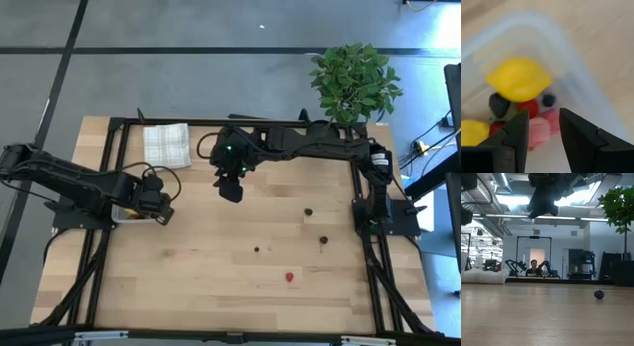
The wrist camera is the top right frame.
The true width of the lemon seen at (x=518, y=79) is two inches.
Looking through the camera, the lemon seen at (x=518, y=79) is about six inches away.
